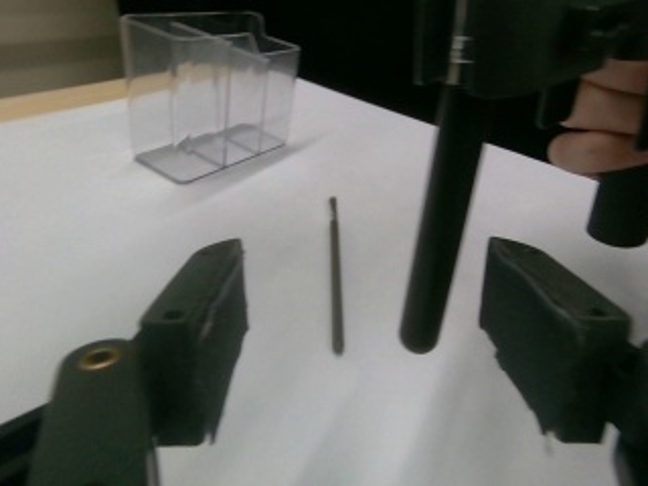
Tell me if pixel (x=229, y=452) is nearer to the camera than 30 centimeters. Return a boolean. true
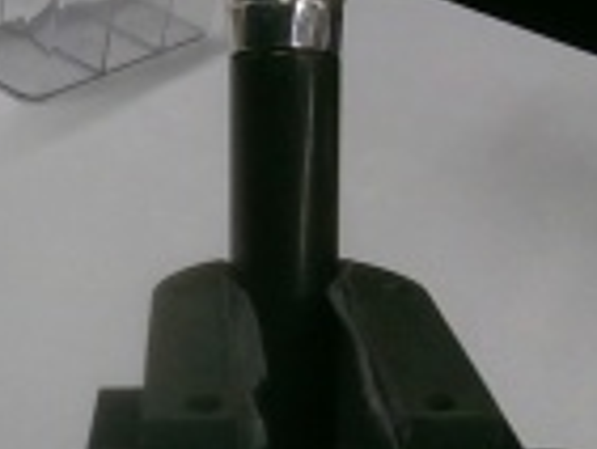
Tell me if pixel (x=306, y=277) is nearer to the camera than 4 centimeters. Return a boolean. false
